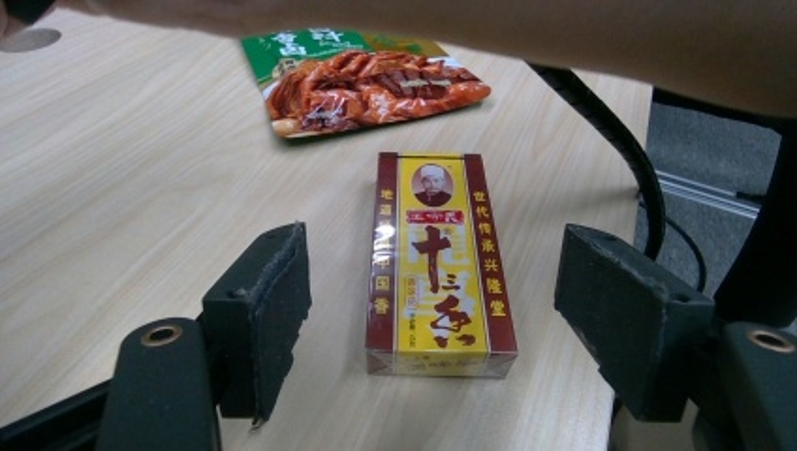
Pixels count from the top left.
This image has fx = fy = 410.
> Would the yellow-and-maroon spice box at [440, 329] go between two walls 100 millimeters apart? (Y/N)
Y
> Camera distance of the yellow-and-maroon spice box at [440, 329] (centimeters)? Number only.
16.0
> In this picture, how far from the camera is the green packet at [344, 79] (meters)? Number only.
0.306
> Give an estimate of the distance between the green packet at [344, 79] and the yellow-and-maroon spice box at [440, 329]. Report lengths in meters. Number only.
0.218
